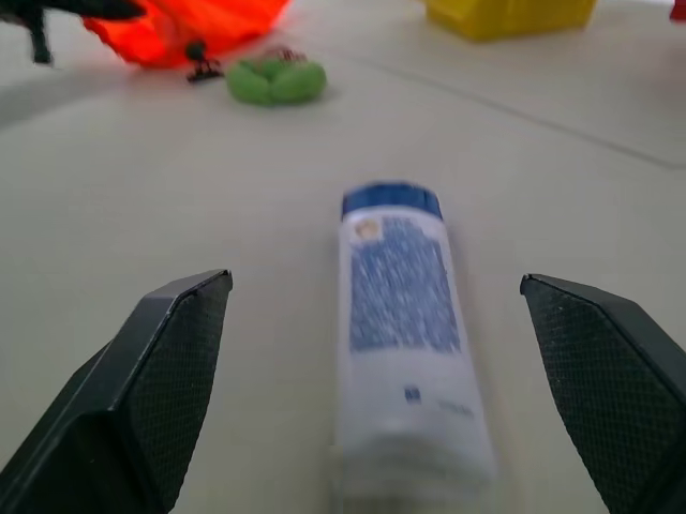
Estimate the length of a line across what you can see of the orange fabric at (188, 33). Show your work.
Actual size ≈ 17.0 cm
Opposite edges: (95, 33), (265, 33)
Apparent size = 265 − 95 = 170 px
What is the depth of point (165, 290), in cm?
7.9
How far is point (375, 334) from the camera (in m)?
0.134
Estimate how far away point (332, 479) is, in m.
0.122
